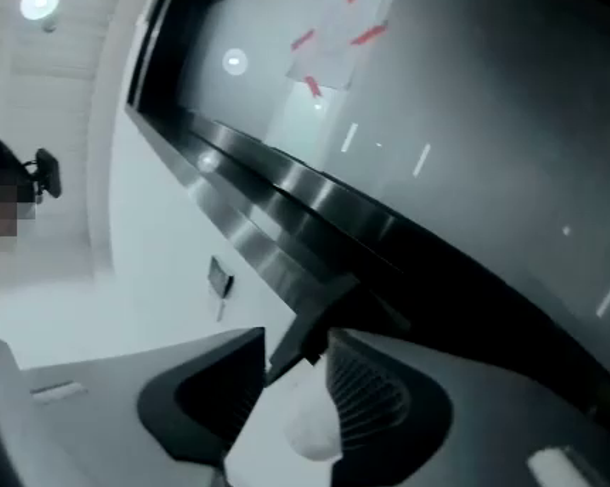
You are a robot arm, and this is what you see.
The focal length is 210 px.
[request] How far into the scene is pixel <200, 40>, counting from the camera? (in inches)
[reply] Close to 33.4in.
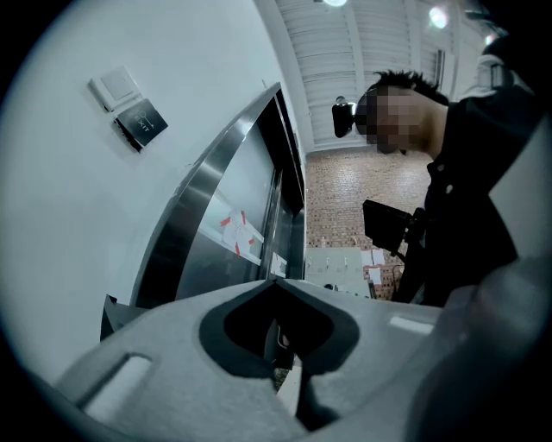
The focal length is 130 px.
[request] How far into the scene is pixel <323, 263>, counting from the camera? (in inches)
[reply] Close to 76.6in.
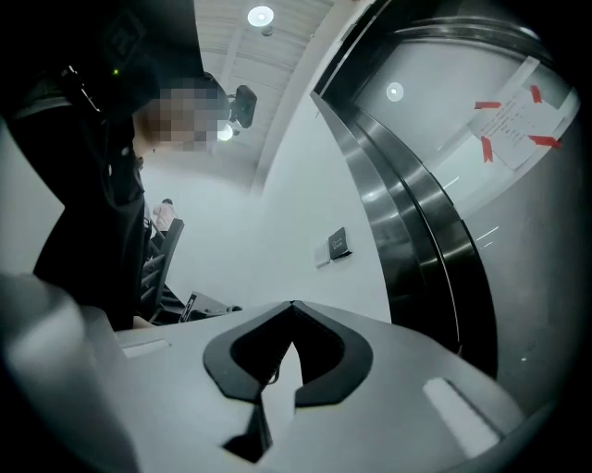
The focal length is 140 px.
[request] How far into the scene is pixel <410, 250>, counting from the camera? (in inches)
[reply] Close to 8.2in.
